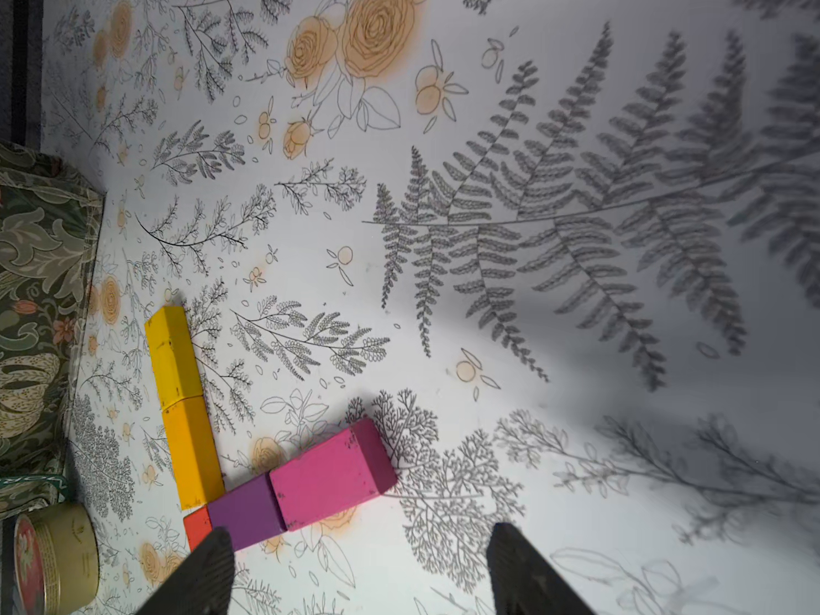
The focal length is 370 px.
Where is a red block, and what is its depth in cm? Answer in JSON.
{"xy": [196, 521], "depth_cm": 22.5}
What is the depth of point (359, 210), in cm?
16.7
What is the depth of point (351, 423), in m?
0.158
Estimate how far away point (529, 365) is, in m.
0.128
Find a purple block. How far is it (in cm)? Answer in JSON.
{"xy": [244, 509], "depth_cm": 19.9}
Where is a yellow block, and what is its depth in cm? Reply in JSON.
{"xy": [196, 466], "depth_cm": 22.4}
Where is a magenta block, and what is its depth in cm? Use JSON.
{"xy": [343, 471], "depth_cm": 15.7}
